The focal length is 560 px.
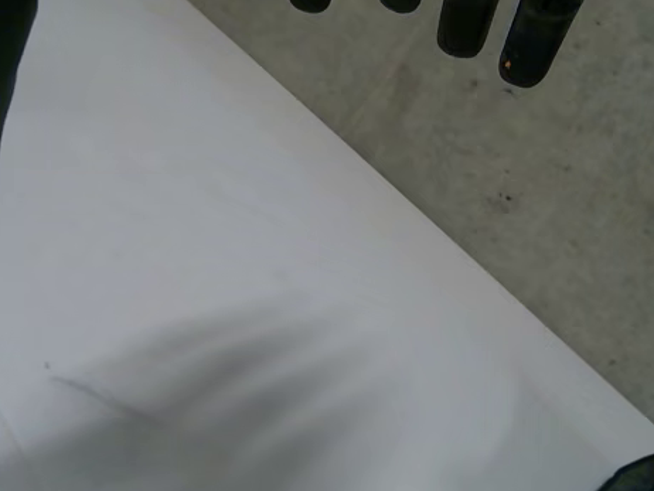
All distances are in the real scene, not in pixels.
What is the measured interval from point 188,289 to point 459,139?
0.447m

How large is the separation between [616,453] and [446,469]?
0.755ft

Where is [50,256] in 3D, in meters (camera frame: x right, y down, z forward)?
(-0.128, 0.005, 0.250)

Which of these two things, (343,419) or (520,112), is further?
(520,112)

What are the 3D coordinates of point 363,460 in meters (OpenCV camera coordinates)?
(0.017, 0.102, 0.272)

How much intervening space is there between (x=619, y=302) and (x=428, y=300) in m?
0.241

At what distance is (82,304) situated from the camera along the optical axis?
9.45 inches

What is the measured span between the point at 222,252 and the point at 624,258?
434 millimetres

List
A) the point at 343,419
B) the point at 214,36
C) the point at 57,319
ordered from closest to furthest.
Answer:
the point at 57,319
the point at 343,419
the point at 214,36

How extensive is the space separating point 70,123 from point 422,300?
296 millimetres

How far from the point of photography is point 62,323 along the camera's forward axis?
0.227 meters

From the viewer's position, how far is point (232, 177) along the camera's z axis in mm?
426

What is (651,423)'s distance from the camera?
0.576 m

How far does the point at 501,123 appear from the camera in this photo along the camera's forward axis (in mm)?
624

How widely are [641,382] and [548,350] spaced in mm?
107

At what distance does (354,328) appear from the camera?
36.1cm

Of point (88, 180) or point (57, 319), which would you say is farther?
point (88, 180)

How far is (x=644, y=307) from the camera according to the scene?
574 mm

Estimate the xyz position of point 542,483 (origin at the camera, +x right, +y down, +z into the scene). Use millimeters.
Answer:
(130, 144, 355)

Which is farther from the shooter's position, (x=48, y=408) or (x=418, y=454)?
(x=418, y=454)

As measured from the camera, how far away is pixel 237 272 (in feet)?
1.084

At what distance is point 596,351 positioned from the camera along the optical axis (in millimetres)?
600

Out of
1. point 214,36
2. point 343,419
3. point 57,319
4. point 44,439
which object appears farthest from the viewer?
point 214,36
